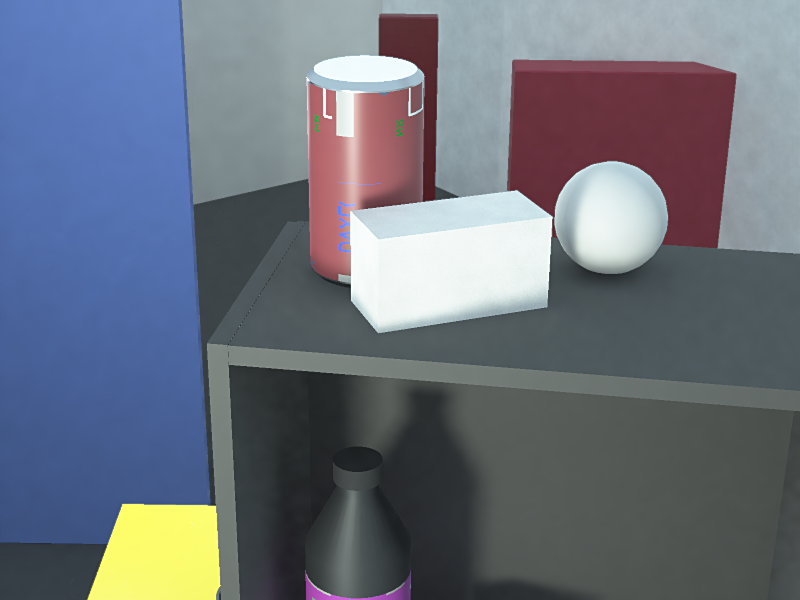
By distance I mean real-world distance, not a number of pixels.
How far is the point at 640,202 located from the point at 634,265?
0.04 meters

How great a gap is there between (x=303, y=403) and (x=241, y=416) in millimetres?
164

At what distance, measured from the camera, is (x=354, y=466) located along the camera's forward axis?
2.686ft

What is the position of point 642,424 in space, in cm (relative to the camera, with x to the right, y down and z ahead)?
(16.0, 8.2, 90.7)

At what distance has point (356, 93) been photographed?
741mm

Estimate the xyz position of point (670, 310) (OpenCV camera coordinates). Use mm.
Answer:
(151, 6, 768)

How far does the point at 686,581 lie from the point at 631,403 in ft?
0.47

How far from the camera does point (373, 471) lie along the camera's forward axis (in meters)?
0.82

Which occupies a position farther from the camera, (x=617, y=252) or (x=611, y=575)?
(x=611, y=575)

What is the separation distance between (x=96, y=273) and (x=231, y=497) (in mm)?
2127

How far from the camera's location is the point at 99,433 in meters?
2.97

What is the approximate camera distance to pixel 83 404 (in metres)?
2.94

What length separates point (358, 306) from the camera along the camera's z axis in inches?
30.11

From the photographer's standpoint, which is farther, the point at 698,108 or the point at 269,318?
the point at 698,108

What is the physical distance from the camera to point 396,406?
0.93 meters

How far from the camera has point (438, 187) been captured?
530.4cm

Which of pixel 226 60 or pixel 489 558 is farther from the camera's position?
pixel 226 60
